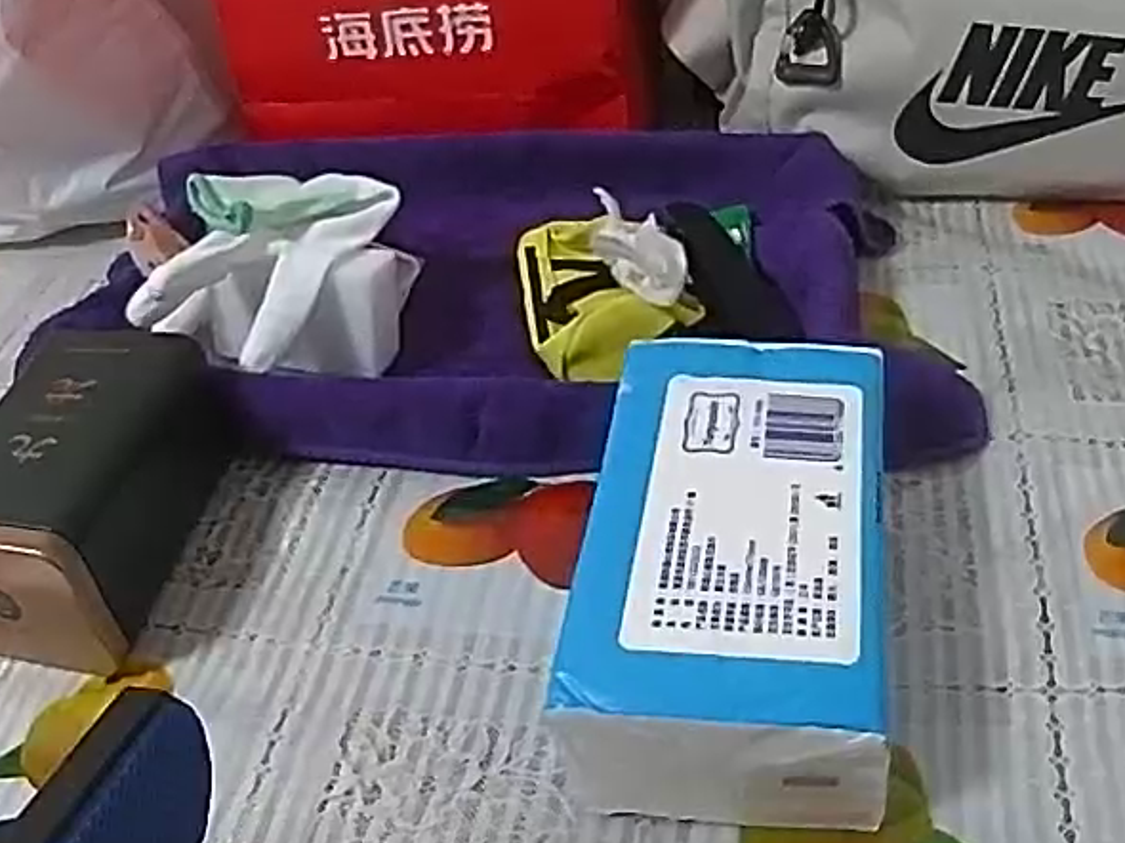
Q1. If a lidar swept both from the same distance, which of the blue tissue pack or the grey Nike bag at (986, 18) would it hit with fewer beams?
A1. The blue tissue pack

Q2. Which would take fewer copies to span the length of a table: the grey Nike bag at (986, 18) or the blue tissue pack?
A2. The grey Nike bag

